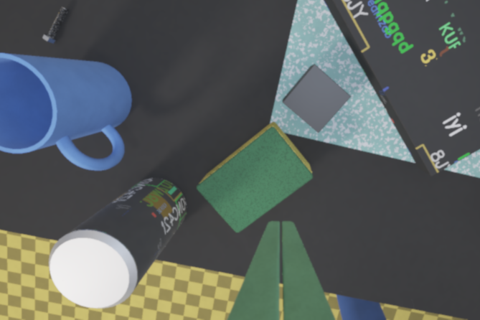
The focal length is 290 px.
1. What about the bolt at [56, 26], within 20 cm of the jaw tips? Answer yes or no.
No
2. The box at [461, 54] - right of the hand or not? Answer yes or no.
Yes
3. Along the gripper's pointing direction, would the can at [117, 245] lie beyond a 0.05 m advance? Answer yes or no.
Yes
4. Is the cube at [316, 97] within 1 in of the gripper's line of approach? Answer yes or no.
No
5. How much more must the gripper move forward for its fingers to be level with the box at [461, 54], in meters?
0.177 m
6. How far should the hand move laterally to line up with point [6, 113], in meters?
Left by 0.222 m
